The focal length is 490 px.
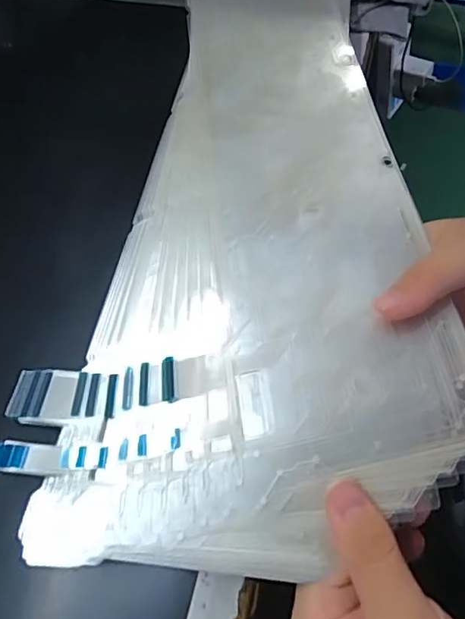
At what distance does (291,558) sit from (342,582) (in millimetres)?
22

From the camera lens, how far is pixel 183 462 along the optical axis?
0.254 metres

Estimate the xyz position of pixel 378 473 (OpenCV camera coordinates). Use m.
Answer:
(0.066, 0.070, 0.234)

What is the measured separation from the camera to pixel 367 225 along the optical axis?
27.8 cm

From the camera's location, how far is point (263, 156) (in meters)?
0.312

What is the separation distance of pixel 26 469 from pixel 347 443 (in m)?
0.146

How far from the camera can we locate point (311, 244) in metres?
0.279

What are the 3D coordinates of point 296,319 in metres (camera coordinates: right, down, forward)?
(0.034, 0.004, 0.262)

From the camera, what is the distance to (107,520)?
25.4 cm

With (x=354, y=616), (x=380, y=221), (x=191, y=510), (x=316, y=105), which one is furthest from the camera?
(x=316, y=105)

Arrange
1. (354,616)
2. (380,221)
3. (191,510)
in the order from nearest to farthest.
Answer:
(354,616), (191,510), (380,221)

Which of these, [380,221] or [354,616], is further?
[380,221]

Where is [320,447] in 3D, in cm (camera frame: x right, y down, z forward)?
(4.2, 5.9, 24.0)

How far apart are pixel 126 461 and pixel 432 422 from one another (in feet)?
0.464

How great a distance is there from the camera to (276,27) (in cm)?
36.3

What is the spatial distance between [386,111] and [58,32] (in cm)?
65.9

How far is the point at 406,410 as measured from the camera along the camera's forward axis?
0.237 meters

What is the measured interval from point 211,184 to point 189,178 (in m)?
0.016

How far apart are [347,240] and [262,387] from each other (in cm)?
9.2

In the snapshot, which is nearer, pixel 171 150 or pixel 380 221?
pixel 380 221

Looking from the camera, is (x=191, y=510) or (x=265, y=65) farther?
(x=265, y=65)

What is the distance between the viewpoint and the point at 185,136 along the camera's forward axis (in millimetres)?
329

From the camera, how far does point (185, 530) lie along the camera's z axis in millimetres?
246
